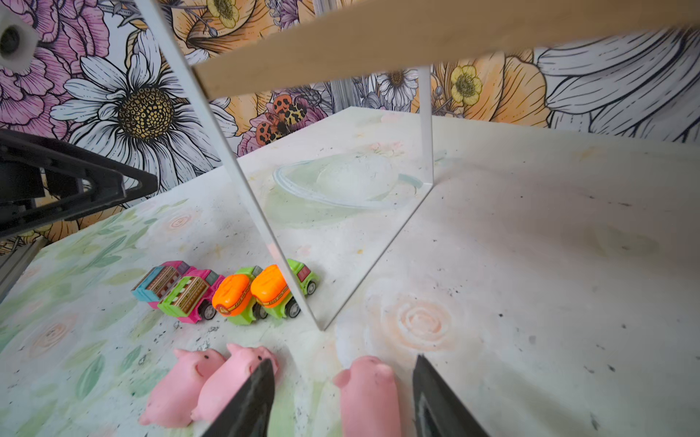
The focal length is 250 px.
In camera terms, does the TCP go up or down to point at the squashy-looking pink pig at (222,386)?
Down.
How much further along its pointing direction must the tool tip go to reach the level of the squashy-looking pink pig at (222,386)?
2.9 cm.
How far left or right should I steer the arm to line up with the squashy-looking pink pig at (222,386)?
7.0 cm to the left.
